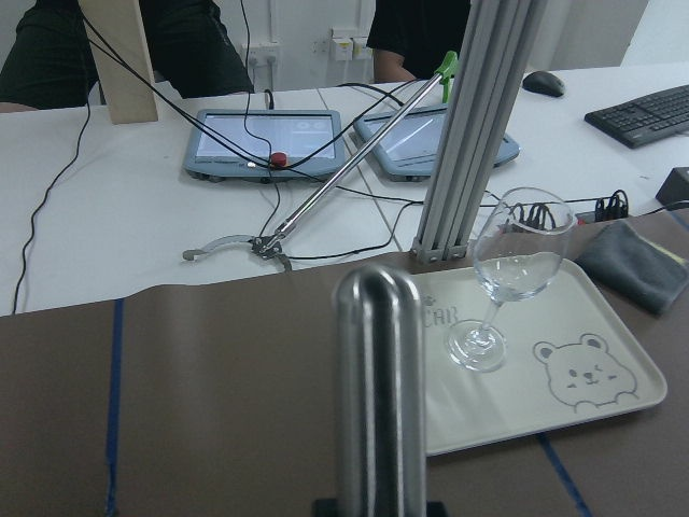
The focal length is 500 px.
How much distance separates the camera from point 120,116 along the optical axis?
3.439 feet

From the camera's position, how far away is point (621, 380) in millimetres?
545

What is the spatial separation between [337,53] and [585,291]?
82.46 inches

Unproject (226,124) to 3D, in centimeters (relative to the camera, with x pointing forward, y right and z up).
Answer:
(102.7, -24.3, 28.1)

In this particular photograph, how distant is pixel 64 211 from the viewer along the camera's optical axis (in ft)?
2.775

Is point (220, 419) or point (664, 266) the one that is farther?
point (664, 266)

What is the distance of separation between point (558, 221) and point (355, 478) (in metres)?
0.387

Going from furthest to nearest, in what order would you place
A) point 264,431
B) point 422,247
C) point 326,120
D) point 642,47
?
point 642,47, point 326,120, point 422,247, point 264,431

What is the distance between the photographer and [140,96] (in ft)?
3.379

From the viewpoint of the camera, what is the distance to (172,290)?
590 mm

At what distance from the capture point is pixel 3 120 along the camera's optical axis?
104.1cm

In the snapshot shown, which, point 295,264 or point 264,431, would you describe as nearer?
point 264,431

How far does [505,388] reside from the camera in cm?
52.9

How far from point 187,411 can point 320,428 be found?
129mm

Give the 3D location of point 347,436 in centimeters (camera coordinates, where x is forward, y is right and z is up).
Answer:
(10.9, 0.0, -3.8)

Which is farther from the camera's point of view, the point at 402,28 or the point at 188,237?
the point at 402,28

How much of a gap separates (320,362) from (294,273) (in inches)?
5.33

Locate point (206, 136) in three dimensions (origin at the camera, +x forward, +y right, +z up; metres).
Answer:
(0.992, -0.275, 0.248)

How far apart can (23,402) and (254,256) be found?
38.1 cm

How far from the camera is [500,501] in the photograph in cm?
44.5

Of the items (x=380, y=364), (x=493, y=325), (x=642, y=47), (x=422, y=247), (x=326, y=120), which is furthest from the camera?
(x=642, y=47)

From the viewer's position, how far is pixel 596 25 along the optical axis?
216.4 centimetres

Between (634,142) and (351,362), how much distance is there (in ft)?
3.995
